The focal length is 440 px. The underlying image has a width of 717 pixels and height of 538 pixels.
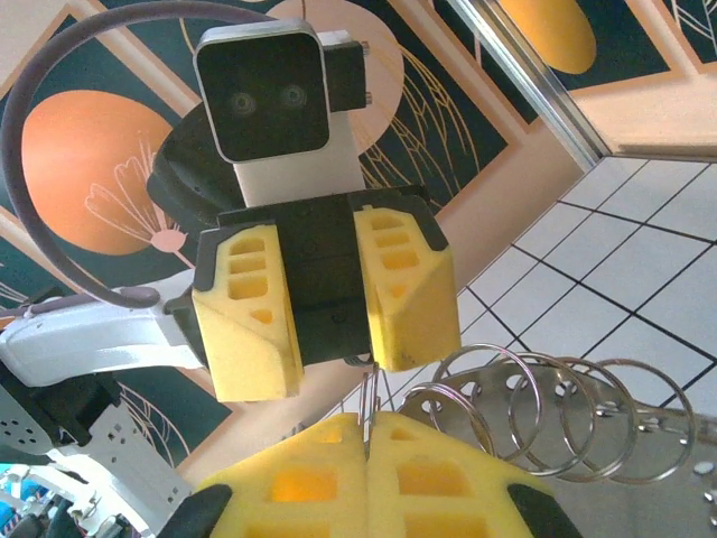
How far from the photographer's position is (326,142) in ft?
0.563

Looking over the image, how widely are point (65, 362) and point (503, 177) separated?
680 millimetres

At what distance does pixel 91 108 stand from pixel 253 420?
0.611 meters

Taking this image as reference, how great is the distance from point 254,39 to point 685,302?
17.23 inches

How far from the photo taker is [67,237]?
0.731 m

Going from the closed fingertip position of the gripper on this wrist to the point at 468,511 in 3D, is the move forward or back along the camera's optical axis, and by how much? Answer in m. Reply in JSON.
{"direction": "back", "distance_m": 0.036}

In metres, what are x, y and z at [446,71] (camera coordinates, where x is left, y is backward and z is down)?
(-0.142, -0.708, -0.325)

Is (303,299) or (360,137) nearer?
(303,299)

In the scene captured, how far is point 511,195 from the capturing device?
0.773 meters

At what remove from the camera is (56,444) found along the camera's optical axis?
1.279 ft

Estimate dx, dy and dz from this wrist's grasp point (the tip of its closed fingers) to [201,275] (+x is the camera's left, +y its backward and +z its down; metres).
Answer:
(0.048, -0.037, -0.034)

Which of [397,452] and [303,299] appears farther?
[303,299]

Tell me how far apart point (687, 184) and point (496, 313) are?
10.70 inches

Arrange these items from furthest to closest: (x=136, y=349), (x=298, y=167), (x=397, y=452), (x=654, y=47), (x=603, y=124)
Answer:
(x=603, y=124), (x=654, y=47), (x=136, y=349), (x=298, y=167), (x=397, y=452)

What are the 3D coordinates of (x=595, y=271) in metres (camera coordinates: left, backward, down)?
(-0.285, -0.528, -0.002)

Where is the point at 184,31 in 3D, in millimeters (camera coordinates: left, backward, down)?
(262, -661, -364)

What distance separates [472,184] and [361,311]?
63.5 cm

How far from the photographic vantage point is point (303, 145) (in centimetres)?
17.0

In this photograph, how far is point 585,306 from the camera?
50.0cm

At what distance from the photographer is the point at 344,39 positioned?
15.7 centimetres

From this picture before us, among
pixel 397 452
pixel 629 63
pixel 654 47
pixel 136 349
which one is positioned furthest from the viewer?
pixel 629 63

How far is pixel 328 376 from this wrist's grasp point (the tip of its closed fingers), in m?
0.766

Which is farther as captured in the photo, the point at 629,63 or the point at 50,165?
the point at 50,165

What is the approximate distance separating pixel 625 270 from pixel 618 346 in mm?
109

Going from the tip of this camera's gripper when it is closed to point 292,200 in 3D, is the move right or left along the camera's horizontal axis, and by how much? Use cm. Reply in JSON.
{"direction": "left", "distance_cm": 2.9}

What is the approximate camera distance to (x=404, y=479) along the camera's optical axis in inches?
2.71

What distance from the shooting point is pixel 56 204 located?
714 millimetres
